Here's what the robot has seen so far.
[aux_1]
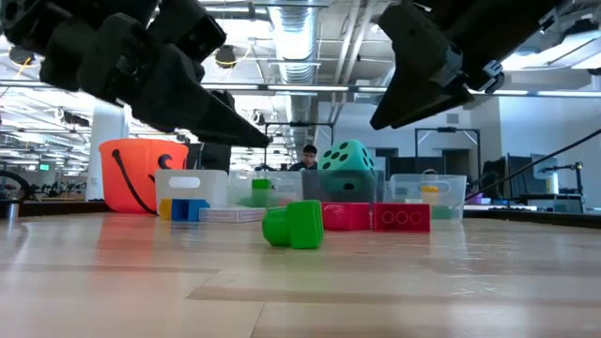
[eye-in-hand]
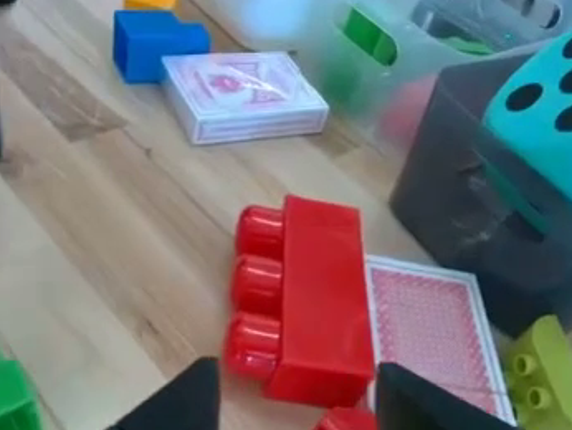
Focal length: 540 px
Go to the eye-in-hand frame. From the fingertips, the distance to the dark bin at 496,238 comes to 19.1 cm.
